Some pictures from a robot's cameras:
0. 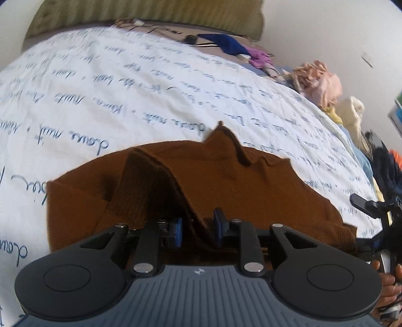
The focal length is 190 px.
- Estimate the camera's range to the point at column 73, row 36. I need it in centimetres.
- around 30.5 centimeters
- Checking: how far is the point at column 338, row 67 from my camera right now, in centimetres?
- around 137.3 centimeters
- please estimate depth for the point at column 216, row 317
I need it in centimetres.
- around 3.7 centimeters
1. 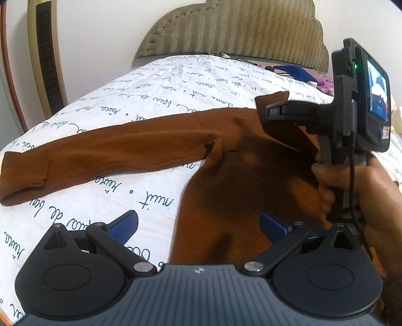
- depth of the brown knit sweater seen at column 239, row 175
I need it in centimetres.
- around 23.4 centimeters
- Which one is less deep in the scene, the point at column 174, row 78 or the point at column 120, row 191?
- the point at column 120, row 191
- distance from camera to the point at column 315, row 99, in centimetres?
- around 52.8 centimeters
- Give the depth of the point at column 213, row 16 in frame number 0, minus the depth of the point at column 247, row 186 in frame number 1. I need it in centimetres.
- 79.2 centimeters
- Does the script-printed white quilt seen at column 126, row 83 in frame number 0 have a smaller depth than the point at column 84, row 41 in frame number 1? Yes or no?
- yes
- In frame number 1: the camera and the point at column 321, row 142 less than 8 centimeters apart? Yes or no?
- no
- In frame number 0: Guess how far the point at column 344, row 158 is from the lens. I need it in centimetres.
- around 46.7 centimeters
